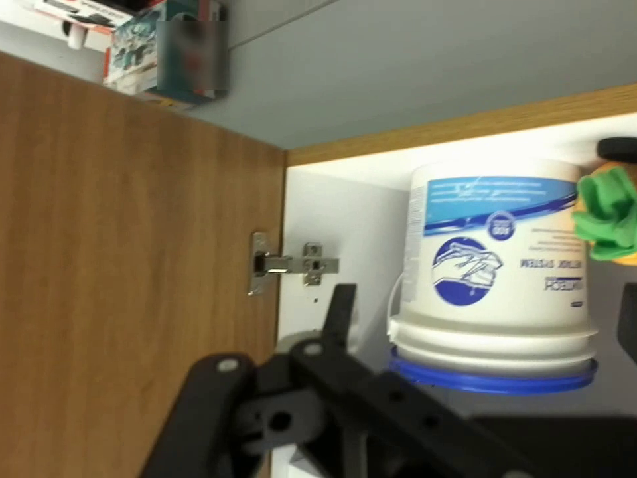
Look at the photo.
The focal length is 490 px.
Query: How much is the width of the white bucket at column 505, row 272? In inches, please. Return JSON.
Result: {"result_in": 6.7}
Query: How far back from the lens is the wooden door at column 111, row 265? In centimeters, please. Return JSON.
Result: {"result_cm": 31.9}
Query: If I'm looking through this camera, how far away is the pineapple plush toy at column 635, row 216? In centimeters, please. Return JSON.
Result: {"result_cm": 31.0}
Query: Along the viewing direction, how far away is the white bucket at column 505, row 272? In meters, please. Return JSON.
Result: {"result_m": 0.389}
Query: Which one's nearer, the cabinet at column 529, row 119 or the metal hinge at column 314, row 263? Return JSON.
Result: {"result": "cabinet"}
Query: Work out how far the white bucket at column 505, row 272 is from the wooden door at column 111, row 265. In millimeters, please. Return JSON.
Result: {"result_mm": 284}
